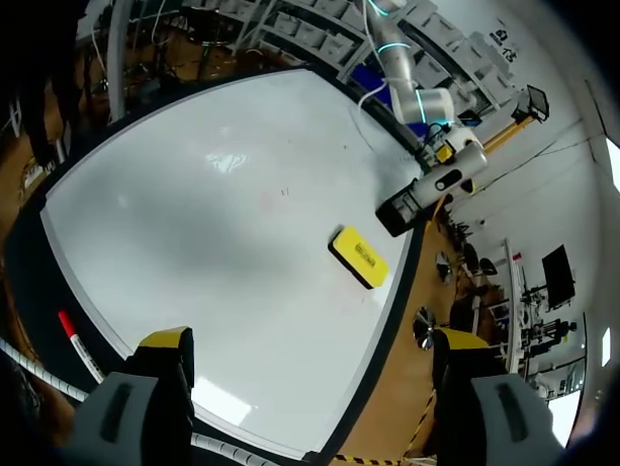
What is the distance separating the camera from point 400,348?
4.203ft

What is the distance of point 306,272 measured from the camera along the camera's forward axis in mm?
308

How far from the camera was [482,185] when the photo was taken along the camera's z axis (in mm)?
1884

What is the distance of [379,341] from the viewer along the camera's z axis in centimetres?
32.0

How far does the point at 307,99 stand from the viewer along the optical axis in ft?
1.70

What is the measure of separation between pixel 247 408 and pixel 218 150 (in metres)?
0.39

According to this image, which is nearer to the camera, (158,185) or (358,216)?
(158,185)

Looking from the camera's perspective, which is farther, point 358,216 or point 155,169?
point 358,216

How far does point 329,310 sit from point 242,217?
0.607 feet

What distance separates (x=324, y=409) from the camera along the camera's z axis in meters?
0.23

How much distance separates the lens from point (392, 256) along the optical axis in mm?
413

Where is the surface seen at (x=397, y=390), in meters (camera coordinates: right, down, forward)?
(0.630, 1.126, 1.127)

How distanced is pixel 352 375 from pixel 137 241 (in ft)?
1.18

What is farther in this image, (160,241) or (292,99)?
(292,99)

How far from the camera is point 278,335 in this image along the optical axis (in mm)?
250

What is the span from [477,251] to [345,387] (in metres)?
3.27

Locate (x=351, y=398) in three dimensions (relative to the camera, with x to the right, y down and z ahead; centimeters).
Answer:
(6.3, 25.5, 25.2)
